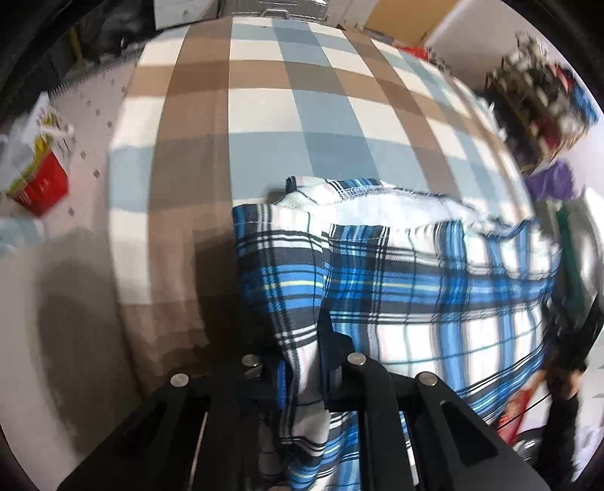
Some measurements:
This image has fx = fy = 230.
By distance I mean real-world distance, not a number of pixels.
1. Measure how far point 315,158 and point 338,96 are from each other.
8.4 centimeters
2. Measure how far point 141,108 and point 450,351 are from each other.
29.5 centimeters
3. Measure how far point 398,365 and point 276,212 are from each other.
11.4 centimeters
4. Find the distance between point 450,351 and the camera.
14.0 centimeters
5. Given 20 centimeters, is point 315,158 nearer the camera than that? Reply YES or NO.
YES
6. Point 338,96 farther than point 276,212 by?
8.2 centimeters
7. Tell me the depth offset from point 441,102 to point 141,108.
-12.5 centimeters
